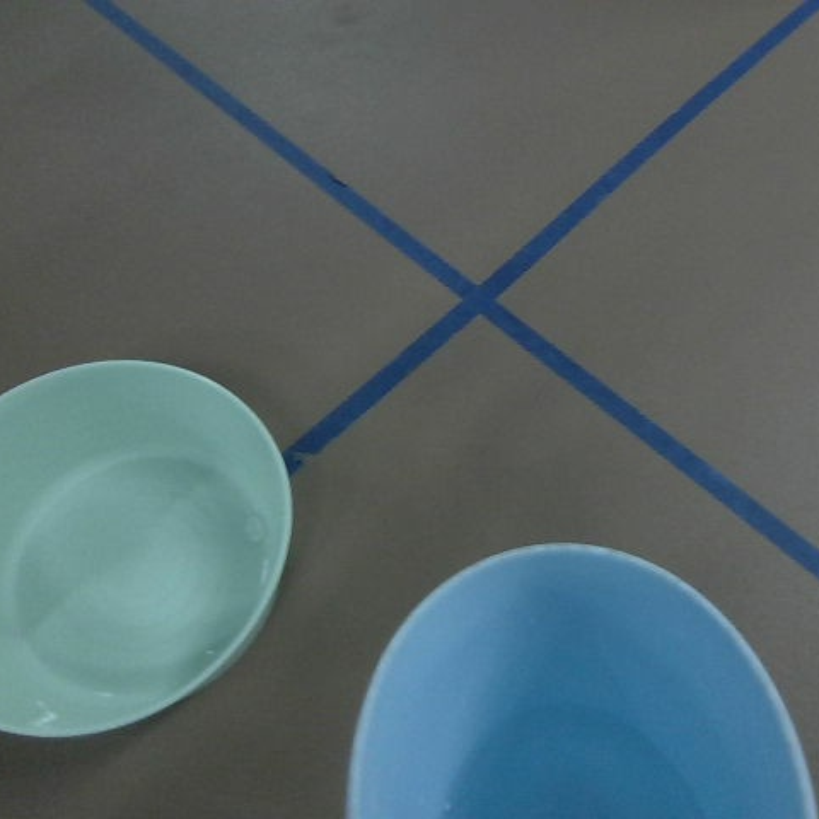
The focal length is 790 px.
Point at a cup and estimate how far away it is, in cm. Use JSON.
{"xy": [565, 683], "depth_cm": 18.1}
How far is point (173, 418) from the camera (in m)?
0.285
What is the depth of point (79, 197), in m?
0.356
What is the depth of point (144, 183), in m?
0.361
